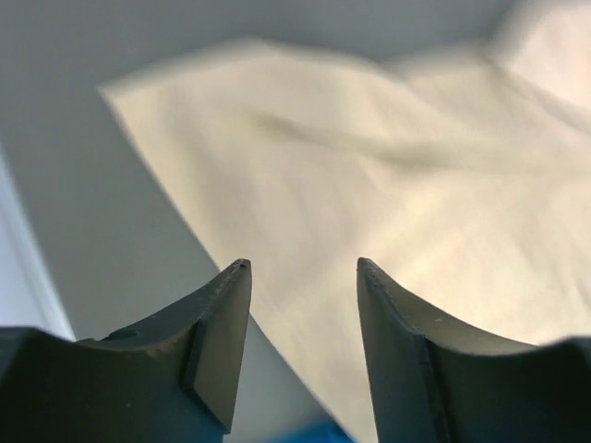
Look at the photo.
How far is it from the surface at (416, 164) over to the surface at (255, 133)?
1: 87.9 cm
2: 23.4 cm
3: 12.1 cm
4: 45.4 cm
3
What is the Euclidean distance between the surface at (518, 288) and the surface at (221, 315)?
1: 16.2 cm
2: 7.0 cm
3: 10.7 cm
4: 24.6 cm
4
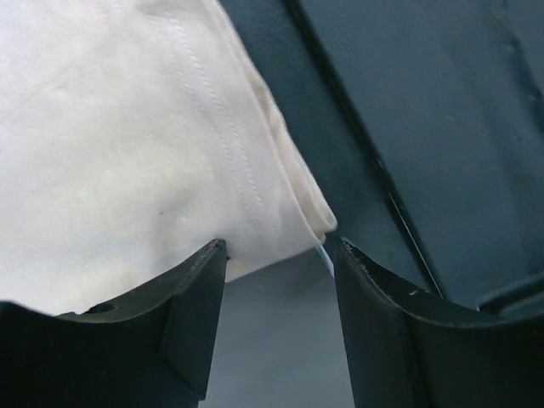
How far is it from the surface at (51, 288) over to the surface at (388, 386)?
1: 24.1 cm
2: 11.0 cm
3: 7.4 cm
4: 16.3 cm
4
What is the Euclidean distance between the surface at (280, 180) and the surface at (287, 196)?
0.7 cm
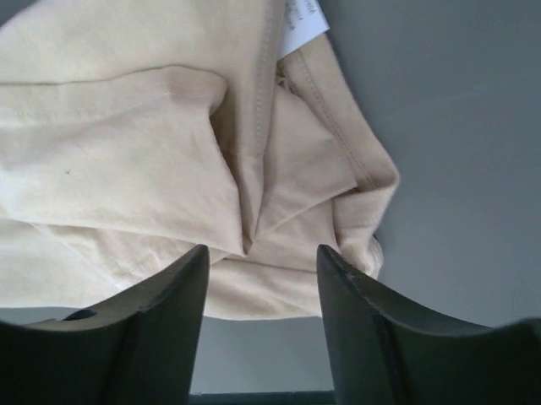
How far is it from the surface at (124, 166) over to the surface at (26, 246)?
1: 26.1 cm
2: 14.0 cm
2
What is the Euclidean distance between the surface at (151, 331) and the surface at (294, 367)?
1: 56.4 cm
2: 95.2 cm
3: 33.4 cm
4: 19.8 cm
4
